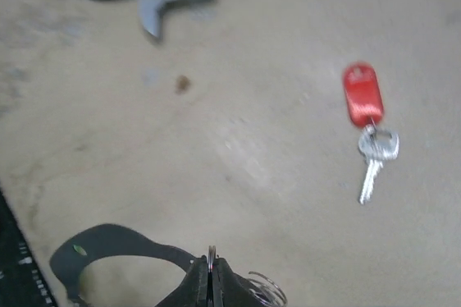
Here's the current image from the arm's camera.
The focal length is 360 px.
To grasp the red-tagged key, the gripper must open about 0.024 m.
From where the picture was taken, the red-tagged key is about 0.256 m away.
